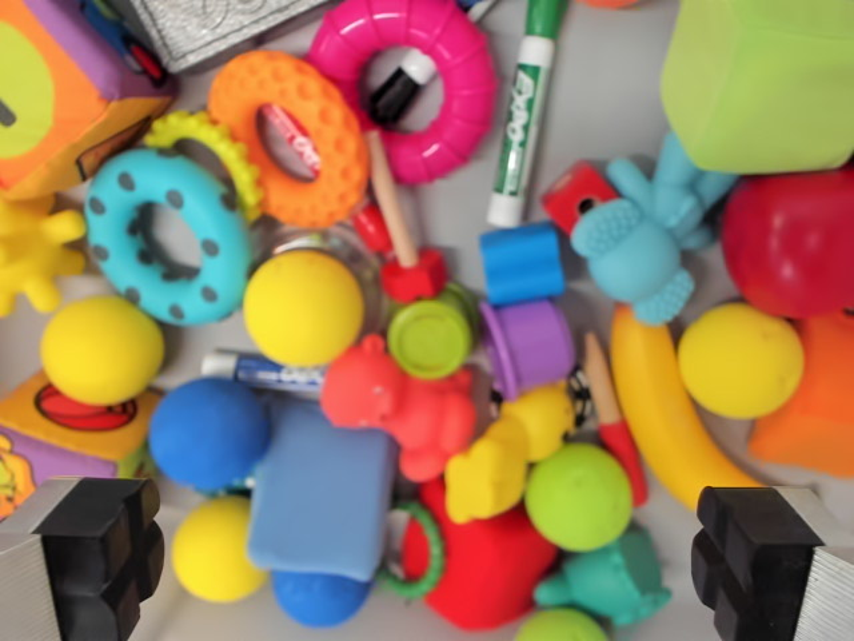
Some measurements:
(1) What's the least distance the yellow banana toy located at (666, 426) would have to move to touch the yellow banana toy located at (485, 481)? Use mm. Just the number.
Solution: 26
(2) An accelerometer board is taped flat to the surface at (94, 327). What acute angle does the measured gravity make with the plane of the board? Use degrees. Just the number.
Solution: 44
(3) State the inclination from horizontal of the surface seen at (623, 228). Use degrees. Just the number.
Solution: 19
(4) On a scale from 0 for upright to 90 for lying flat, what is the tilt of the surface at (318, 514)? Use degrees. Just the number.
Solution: 43
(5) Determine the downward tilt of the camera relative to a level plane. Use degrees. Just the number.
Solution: 71
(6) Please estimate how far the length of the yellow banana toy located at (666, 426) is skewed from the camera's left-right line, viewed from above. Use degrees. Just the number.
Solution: 56
